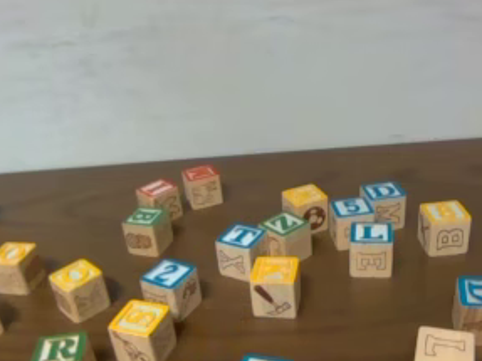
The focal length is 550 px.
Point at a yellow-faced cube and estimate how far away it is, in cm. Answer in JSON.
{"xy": [141, 326], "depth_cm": 33.2}
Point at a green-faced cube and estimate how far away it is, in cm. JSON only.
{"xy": [62, 360], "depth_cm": 31.5}
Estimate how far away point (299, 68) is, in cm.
56.7
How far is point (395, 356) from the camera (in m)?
0.33
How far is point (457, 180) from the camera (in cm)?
51.6
